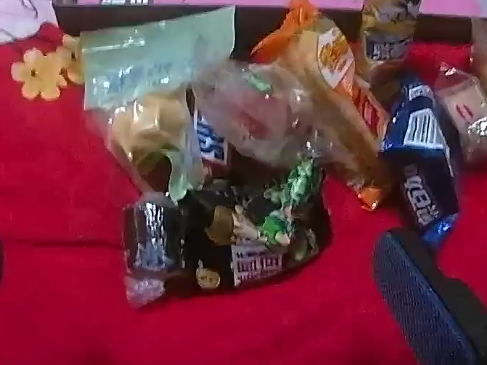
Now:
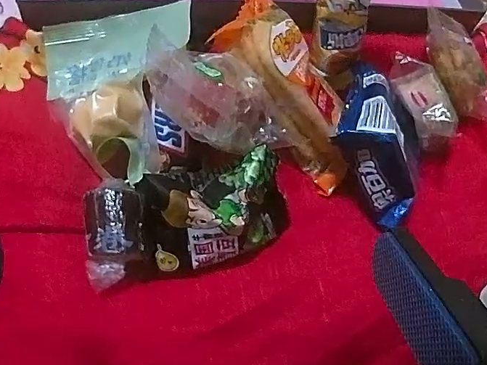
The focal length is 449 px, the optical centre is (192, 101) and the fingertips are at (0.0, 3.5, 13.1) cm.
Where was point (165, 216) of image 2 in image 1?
[209, 233]
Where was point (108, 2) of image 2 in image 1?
[147, 8]
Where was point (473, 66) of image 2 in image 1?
out of view
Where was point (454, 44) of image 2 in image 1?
out of view
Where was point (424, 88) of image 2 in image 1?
[469, 100]
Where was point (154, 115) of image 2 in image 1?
[196, 126]
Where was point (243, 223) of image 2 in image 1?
[288, 241]
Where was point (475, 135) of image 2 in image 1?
out of view
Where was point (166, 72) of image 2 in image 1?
[214, 83]
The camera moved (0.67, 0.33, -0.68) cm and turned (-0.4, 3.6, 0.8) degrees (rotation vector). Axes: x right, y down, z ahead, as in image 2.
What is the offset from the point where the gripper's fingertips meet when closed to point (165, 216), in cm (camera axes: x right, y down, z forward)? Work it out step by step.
Same point in image 1: (209, 233)
Lens distortion: small
Corrected for the turn = (209, 233) rotated by (0.4, -3.6, -0.8) degrees = (183, 229)
Shift in x = 183 − 165 = 18 px
Pixels from centre = 183 − 192 = -9 px
Depth = (focal length × move right − pixels from centre × move ahead) / shift = (449 × 0.67 − (-9) × (-0.68)) / 18 = (300.83 − 6.12) / 18 = 294.71 / 18 = 16.4 cm
Right of the camera = (x − centre x) × depth / focal length = (165 − 192) × 16.4 / 449 = -1.0 cm
Down from the camera = (y − centre y) × depth / focal length = (216 − 101) × 16.4 / 449 = 4.2 cm
Offset = (right, down, depth) − fingertips = (-1.0, 4.2, 16.4) − (0.0, 3.5, 13.1) = (-1.0, 0.7, 3.3) cm
Between the fingers? no
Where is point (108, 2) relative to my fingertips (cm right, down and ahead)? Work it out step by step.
Same point in image 1: (147, 8)
Lens distortion: too large to triangulate
Depth ≈ 21.9 cm
Right of the camera ≈ -4.2 cm
Down from the camera ≈ -5.0 cm
Offset = (right, down, depth) − fingertips = (-4.2, -5.0, 21.9) − (0.0, 3.5, 13.1) = (-4.2, -8.5, 8.8) cm
Between the fingers? no
